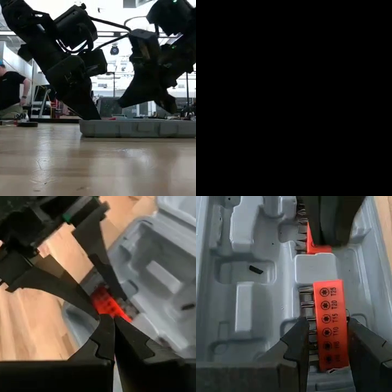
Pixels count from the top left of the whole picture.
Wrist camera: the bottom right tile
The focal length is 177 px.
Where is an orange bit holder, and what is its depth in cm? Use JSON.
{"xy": [329, 321], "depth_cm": 9.5}
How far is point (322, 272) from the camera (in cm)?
11.2
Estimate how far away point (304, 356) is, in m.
0.074
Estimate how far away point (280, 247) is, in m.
0.123
